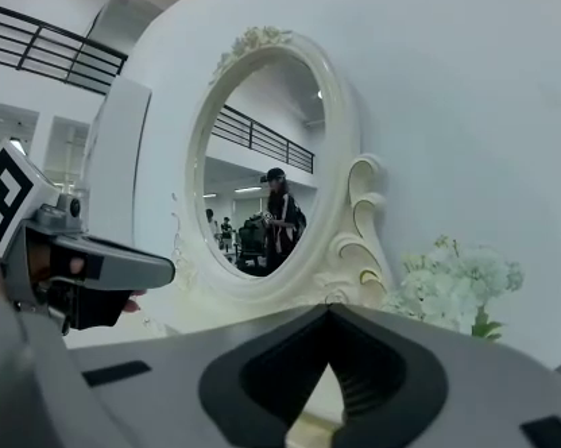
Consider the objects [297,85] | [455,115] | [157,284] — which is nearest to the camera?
[157,284]

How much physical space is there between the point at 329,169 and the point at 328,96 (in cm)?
13.7

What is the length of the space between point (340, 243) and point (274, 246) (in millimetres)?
165

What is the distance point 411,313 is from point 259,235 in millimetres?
353

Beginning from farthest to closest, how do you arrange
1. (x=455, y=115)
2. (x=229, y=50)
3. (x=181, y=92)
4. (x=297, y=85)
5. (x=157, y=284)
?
(x=181, y=92) → (x=229, y=50) → (x=297, y=85) → (x=455, y=115) → (x=157, y=284)

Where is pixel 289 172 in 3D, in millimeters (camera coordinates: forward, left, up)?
(419, -16, 108)

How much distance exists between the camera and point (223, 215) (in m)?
0.57

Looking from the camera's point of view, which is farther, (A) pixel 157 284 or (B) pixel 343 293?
(B) pixel 343 293

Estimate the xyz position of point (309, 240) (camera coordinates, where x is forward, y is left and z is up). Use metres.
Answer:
(0.342, -0.048, -0.029)

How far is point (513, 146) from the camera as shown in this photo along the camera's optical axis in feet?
0.56

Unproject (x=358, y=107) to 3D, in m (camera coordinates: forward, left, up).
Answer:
(0.315, -0.134, 0.213)

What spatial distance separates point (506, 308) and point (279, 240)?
1.298 feet

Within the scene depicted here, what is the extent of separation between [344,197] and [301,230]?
0.11 metres

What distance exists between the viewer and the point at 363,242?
29.1 centimetres

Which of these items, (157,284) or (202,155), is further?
(202,155)

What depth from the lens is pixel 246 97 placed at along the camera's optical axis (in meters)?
0.53

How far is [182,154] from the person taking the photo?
61.7cm

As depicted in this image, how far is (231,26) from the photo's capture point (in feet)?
1.85

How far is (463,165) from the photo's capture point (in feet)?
0.72

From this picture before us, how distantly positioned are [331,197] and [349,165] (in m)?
0.06

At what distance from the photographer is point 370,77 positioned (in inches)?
11.68

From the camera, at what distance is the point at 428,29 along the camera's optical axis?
0.727 ft

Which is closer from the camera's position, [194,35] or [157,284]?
[157,284]
